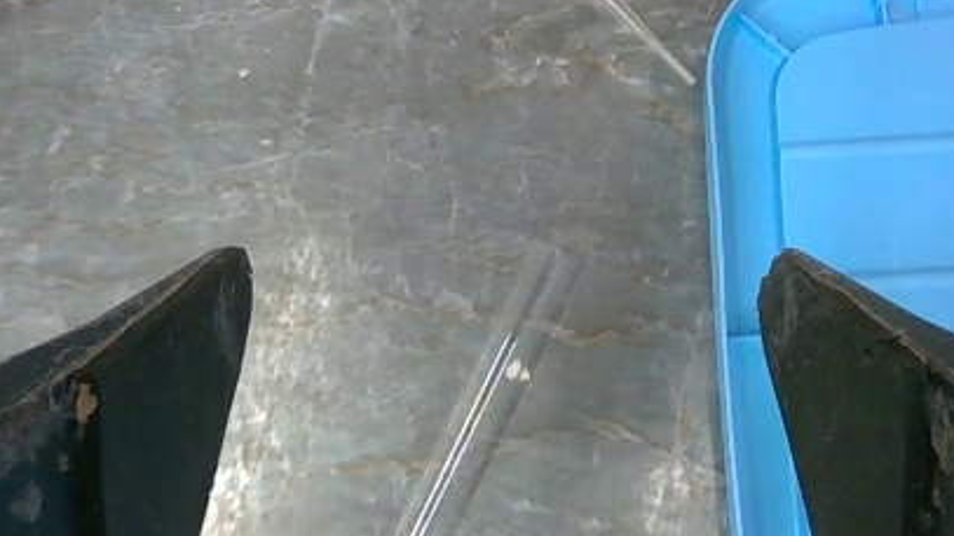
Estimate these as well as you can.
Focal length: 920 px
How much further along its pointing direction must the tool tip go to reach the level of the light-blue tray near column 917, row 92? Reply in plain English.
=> Estimated 0.118 metres.
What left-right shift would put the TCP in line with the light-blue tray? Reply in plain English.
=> Maybe 0.131 metres to the right.
